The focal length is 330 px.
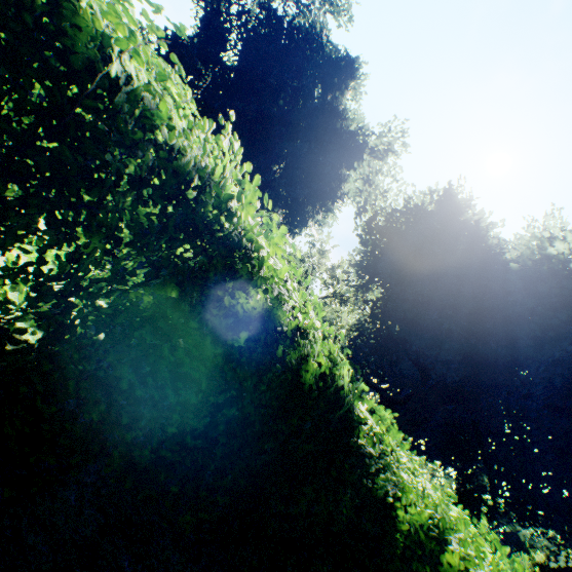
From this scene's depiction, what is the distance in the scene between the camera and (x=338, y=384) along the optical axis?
10.4 ft

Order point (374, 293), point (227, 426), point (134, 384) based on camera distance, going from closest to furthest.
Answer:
point (134, 384) → point (227, 426) → point (374, 293)

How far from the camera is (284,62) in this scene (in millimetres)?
30763

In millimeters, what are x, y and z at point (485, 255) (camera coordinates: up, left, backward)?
(1906, -12227, -19865)

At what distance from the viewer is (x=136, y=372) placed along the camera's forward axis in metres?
2.25

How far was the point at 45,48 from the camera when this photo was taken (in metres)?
1.39

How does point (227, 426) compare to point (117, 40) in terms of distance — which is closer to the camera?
point (117, 40)

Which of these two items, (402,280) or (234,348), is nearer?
(234,348)

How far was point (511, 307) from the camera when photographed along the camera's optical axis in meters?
18.8

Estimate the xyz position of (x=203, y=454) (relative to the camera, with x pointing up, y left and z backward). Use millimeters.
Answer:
(-1279, 624, -2547)

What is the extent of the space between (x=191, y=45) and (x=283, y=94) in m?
10.2

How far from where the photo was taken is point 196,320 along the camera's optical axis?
2.02m

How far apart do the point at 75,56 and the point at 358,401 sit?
343cm

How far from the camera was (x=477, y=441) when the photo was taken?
77.7 feet

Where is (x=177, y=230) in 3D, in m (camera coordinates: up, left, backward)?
(0.32, 0.62, -1.88)

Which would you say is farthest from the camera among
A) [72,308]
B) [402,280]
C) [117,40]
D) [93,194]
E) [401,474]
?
[402,280]

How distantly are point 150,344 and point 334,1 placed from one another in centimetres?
4223

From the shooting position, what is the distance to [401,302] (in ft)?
63.7

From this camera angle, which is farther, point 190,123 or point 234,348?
point 234,348

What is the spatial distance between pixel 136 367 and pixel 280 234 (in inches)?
52.1

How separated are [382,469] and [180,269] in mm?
2695

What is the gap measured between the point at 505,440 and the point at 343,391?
28865 mm

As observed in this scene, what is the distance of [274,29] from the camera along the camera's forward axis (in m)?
32.8
